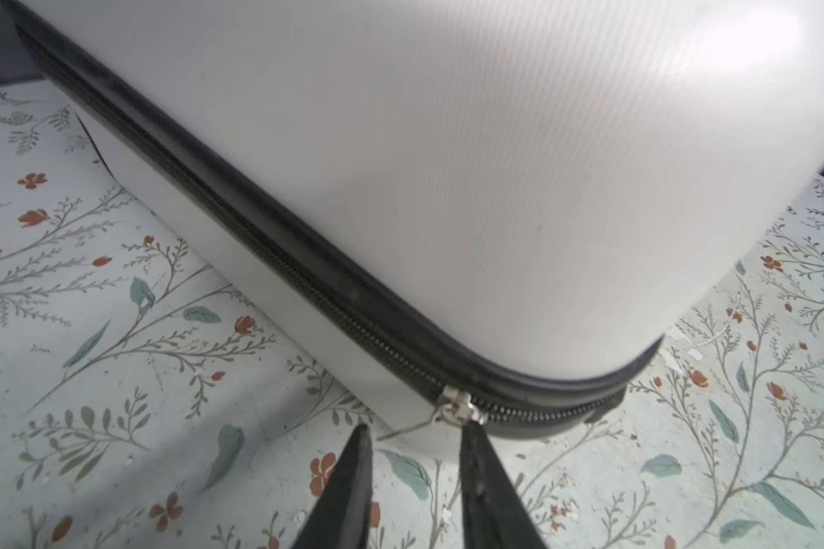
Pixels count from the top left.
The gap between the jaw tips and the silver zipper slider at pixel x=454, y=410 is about 1.4 centimeters.
